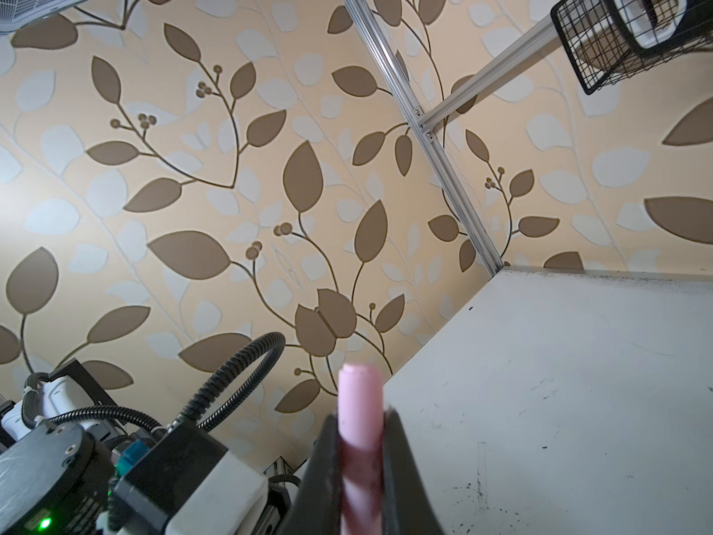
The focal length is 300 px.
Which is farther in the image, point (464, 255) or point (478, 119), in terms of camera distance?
point (464, 255)

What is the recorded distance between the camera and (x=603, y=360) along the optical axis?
1.421 feet

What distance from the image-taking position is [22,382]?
566 mm

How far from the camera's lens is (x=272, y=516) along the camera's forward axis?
7.02 inches

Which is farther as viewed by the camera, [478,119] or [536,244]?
[536,244]

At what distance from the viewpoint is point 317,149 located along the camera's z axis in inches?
28.12

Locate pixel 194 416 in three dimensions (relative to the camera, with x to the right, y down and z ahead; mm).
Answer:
(-80, 68, 149)

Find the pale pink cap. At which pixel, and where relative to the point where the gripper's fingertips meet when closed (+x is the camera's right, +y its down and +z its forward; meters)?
[361,402], offset (0.001, -0.014, -0.013)

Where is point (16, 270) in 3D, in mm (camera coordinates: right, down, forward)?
(-623, 4, 555)

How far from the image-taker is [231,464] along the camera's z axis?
0.405 feet

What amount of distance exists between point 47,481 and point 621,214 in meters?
0.732

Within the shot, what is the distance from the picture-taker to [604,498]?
12.38 inches

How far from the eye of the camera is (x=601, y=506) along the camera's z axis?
31.2 centimetres

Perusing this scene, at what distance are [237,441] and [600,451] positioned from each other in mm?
665

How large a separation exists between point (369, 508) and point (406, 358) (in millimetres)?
784

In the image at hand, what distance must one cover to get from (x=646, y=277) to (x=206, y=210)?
84.2cm

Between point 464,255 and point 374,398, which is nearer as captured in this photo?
point 374,398

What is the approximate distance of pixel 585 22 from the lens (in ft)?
0.923
